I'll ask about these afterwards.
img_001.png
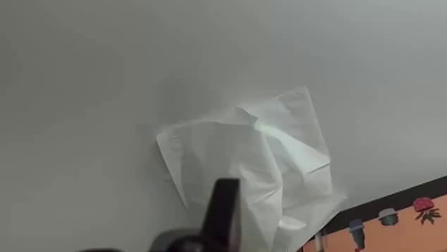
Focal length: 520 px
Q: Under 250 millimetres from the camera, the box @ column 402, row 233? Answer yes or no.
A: no
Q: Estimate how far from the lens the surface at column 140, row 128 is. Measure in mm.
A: 632 millimetres
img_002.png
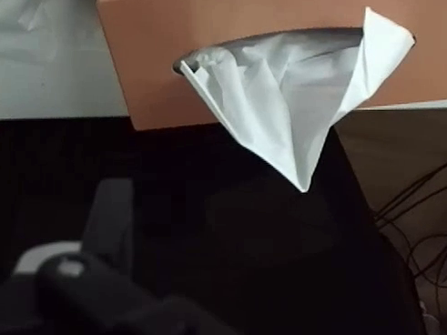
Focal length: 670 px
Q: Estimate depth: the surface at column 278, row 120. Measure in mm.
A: 385 millimetres
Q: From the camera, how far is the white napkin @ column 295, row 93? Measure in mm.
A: 409 millimetres
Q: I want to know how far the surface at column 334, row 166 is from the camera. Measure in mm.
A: 712 millimetres
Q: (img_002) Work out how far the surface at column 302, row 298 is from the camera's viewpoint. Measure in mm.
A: 703 millimetres
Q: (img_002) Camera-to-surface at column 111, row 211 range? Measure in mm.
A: 138 millimetres
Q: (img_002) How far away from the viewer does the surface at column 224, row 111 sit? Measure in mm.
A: 377 millimetres
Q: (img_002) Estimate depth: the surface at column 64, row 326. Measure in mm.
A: 109 millimetres
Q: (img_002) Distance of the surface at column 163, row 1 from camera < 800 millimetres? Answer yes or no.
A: yes
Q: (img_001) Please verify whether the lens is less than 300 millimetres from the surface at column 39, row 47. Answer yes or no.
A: no
